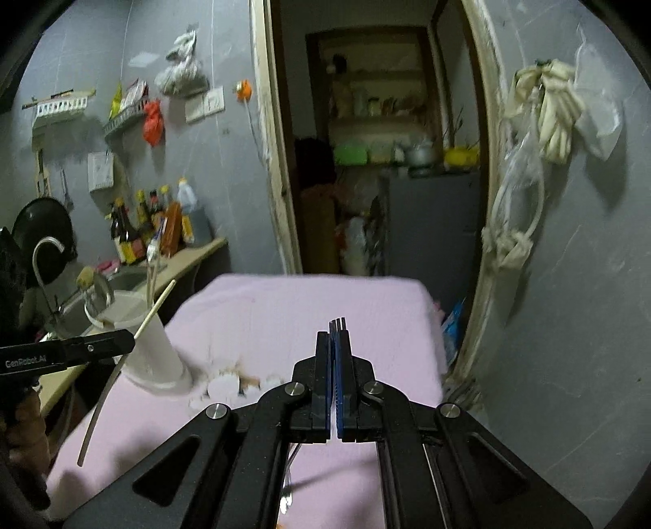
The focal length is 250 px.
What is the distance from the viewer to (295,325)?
39.1 centimetres

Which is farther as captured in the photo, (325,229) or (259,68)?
(325,229)

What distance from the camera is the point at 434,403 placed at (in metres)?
0.242

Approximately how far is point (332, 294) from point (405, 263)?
793 millimetres

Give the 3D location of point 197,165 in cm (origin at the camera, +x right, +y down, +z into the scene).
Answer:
(-46.7, -39.2, 74.9)

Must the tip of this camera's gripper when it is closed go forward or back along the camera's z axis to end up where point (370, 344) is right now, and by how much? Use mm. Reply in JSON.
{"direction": "forward", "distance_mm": 213}

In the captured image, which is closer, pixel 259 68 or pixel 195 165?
pixel 259 68

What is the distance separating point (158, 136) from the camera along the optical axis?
667 mm

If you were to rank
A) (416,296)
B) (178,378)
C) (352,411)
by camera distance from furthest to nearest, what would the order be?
(416,296)
(178,378)
(352,411)

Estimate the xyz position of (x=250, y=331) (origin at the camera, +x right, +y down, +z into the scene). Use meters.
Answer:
(-0.124, 0.092, 0.382)

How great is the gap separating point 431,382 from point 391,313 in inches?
5.84

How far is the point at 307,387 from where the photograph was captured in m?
0.082

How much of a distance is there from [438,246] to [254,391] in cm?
105.9

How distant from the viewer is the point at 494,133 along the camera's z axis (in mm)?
540

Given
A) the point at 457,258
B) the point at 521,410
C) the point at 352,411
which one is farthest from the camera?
the point at 457,258

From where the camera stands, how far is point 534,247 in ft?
1.893

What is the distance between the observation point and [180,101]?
0.632 m

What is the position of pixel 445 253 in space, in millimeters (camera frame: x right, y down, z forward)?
(566, -101, 1108)

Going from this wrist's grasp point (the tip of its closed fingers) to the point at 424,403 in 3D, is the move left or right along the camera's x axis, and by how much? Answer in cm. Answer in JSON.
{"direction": "right", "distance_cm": 11.0}

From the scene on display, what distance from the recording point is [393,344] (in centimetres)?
33.6

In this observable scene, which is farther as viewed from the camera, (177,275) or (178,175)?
(178,175)

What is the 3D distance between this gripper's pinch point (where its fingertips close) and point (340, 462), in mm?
158

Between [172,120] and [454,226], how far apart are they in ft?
4.195

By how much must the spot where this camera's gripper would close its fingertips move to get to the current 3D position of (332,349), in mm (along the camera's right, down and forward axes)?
(1, -2, -17)

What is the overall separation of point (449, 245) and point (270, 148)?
2.919ft

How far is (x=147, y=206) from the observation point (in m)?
0.829

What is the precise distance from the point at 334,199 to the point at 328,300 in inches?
55.50
